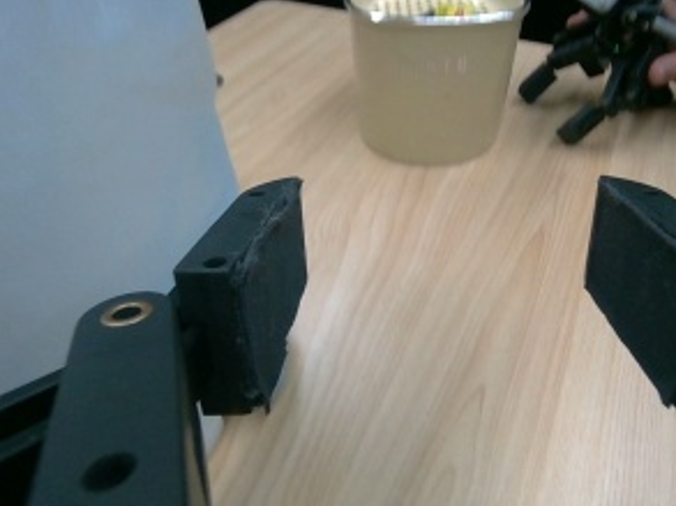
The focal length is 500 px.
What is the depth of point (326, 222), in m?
0.383
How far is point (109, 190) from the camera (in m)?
0.141
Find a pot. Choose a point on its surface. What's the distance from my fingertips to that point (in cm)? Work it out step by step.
Where the fingertips would meet: pixel (460, 257), depth ≈ 11.2 cm
Pot: pixel (434, 61), depth ≈ 36.5 cm
Ahead = object depth - fingertip depth = 36.5 - 11.2 = 25.3 cm
Right of the fingertips ≈ 0.5 cm
Down from the fingertips ≈ -12.8 cm
Straight-line distance = √(ahead² + right² + down²) = √(25.3² + 0.5² + (-12.8)²) = 28.4 cm
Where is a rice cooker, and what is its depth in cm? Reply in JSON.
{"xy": [51, 146], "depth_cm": 12.1}
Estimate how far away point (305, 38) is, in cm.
63.6
